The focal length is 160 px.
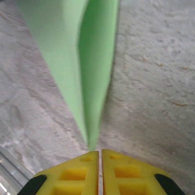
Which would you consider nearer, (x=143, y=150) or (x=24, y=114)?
(x=143, y=150)

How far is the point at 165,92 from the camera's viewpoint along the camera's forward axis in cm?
7.6

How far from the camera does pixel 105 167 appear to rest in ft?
0.229

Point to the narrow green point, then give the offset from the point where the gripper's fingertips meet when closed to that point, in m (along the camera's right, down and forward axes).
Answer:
(90, 61), offset (-0.006, -0.055, -0.007)

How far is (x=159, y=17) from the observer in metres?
0.070

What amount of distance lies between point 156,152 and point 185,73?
45mm

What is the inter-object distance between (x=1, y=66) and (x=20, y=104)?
49mm

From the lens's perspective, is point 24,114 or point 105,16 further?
point 24,114

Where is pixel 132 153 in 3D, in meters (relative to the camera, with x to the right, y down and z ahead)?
(0.022, 0.034, 0.097)

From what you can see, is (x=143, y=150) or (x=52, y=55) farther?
(x=52, y=55)

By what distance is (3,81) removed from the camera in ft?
0.603

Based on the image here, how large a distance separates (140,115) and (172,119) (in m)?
0.017

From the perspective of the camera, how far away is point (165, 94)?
7.6 cm

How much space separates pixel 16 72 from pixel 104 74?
114 millimetres

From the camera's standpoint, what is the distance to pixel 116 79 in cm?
9.1

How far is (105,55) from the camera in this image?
82 millimetres

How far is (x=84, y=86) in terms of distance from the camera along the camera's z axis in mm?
93

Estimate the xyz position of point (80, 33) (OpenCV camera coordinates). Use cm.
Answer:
(-0.9, -3.5, 8.6)
